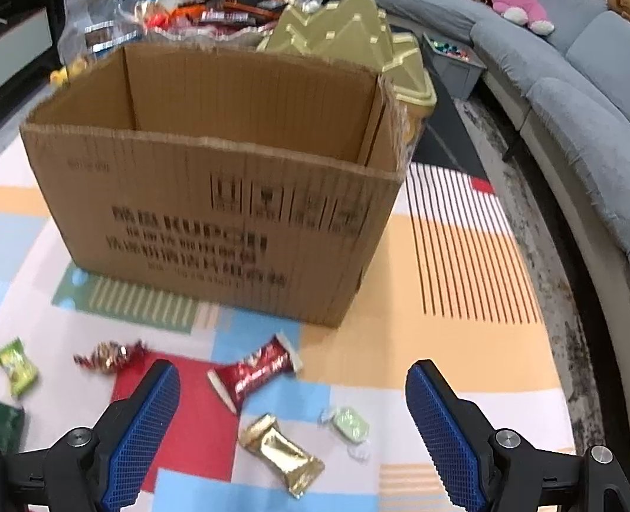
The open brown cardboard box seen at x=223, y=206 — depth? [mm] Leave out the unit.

190

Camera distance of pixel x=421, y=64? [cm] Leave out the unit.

34.2

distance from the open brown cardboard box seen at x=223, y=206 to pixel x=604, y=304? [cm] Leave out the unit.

93.9

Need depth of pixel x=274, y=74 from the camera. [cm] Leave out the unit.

26.9

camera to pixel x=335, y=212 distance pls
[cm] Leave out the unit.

18.4

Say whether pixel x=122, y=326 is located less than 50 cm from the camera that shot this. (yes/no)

Yes.

